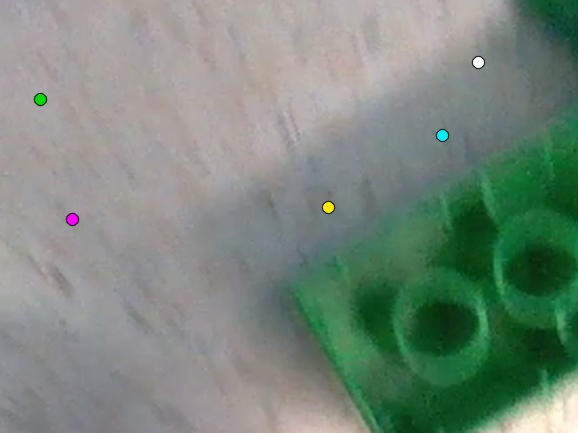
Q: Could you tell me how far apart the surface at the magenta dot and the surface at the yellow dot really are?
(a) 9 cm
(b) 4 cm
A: b
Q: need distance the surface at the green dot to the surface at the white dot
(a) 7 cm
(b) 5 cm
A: a
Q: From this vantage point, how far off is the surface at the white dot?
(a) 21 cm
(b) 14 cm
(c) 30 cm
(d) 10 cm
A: b
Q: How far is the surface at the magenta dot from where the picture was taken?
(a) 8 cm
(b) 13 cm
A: b
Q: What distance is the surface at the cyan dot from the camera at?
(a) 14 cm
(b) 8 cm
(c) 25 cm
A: a
